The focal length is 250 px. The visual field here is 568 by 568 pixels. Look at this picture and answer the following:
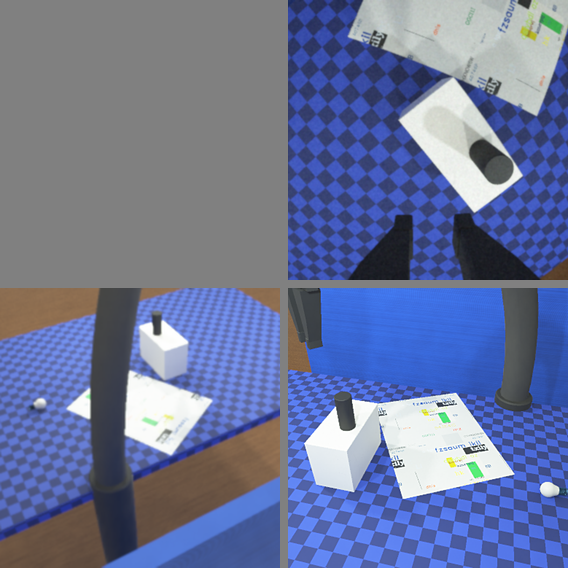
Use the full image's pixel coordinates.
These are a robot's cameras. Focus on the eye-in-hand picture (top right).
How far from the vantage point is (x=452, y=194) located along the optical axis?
36.9 cm

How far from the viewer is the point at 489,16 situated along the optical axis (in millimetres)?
316

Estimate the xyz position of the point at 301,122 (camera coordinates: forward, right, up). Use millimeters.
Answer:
(331, -185, 26)

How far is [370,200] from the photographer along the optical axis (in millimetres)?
363

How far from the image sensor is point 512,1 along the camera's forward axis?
12.31 inches

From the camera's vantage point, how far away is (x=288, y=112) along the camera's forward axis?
0.327m

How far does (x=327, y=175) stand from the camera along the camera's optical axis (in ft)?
1.151

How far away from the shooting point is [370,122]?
1.110 feet

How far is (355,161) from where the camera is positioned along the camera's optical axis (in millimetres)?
349

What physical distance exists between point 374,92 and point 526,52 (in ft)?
0.746

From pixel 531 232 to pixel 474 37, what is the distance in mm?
338

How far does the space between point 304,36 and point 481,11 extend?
0.834 feet

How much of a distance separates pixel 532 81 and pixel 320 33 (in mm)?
314

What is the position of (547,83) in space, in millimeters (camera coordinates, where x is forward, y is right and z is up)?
(342, 182, 85)

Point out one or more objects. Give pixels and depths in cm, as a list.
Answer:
- box (453, 139): 25.4 cm
- cylinder (491, 162): 19.8 cm
